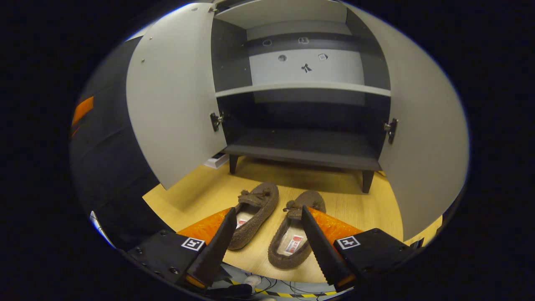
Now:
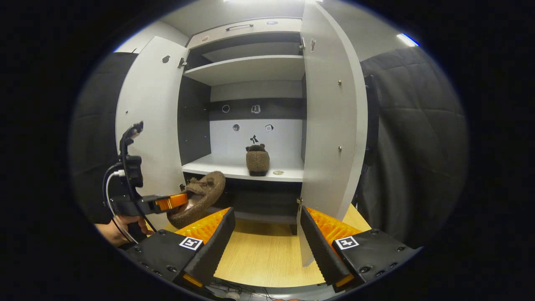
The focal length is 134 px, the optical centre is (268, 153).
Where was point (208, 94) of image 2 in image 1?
[244, 35]
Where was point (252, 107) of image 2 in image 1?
[299, 39]
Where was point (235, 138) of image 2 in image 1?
[282, 67]
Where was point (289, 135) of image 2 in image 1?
[347, 64]
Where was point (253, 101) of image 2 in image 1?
[299, 34]
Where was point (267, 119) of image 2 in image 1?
[319, 49]
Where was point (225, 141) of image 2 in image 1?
[269, 70]
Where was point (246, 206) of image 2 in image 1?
[306, 143]
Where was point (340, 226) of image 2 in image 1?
on the gripper
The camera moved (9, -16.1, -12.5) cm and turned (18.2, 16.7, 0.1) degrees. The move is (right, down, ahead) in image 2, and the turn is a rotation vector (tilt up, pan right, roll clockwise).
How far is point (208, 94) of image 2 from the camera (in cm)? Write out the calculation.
In image 1: (244, 35)
Lens distortion: too large to triangulate
Depth ≈ 67.1 cm
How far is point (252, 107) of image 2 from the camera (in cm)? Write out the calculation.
In image 1: (299, 39)
Lens distortion: too large to triangulate
Depth ≈ 70.6 cm
